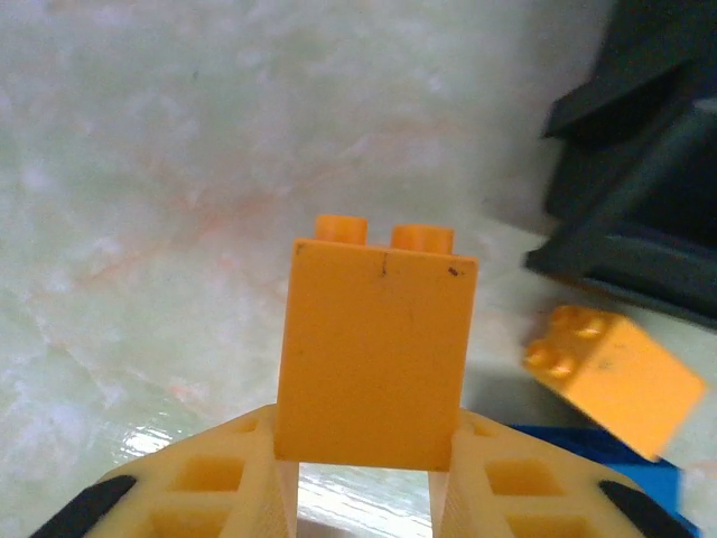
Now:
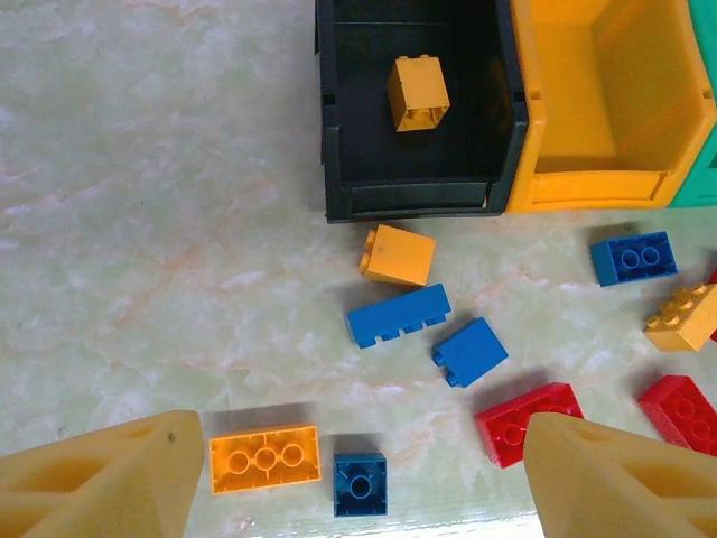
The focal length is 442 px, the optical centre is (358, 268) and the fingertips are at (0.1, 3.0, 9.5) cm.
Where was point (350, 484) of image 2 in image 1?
out of view
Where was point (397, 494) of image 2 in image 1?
out of view
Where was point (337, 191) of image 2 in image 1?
[596, 237]
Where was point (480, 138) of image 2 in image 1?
out of view
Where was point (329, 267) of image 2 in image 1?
[474, 325]
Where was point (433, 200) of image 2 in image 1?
out of view
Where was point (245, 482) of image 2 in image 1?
out of view
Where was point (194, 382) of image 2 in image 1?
[175, 430]
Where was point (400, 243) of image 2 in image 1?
[641, 368]
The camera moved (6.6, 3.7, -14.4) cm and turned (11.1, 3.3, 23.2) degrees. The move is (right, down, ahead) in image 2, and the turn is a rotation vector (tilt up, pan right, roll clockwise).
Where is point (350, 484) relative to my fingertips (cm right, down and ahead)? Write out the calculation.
In image 1: out of view, so can't triangulate
Estimated depth ≈ 26.3 cm
Right of the camera = (x − centre x) × depth ÷ focal length = (350 − 358) × 26.3 ÷ 442 = -0.5 cm
Down from the camera = (y − centre y) × depth ÷ focal length = (484 − 268) × 26.3 ÷ 442 = 12.9 cm
From the fingertips = (right, down, depth) − fingertips = (-0.5, 12.9, 26.3) − (0.1, 3.0, 9.5) = (-0.6, 9.9, 16.8) cm
Between the fingers? no
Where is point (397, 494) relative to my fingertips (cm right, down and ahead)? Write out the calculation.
In image 1: out of view, so can't triangulate
Estimated depth ≈ 28.4 cm
Right of the camera ≈ 2.5 cm
Down from the camera ≈ 14.7 cm
From the fingertips = (right, down, depth) − fingertips = (2.5, 14.7, 28.4) − (0.1, 3.0, 9.5) = (2.4, 11.7, 18.9) cm
Between the fingers? no
